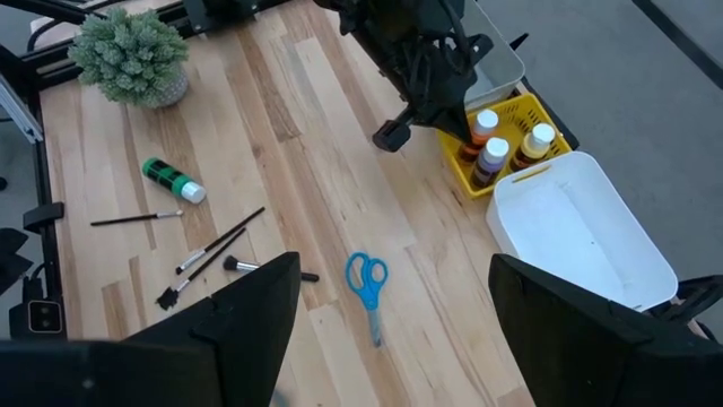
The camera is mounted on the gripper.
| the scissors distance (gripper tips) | 15 in |
